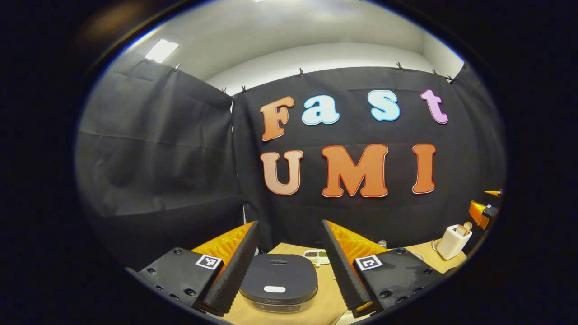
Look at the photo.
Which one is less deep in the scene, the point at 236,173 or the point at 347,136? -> point at 347,136
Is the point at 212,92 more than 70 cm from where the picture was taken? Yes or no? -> yes
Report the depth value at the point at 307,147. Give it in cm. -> 83.7
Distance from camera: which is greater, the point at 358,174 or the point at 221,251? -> point at 358,174
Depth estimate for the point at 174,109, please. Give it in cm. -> 63.6
